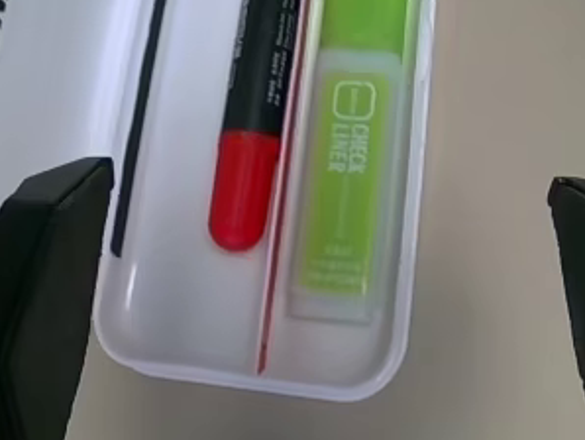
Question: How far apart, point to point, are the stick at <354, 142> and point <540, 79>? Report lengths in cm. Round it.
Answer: 6 centimetres

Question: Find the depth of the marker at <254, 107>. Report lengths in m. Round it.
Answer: 0.22 metres

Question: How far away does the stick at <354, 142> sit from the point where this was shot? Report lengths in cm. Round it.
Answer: 22 centimetres

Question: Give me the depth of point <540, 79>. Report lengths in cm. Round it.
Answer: 23 centimetres

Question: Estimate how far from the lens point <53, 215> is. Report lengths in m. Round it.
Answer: 0.10 metres

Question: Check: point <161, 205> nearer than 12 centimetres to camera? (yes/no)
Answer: no

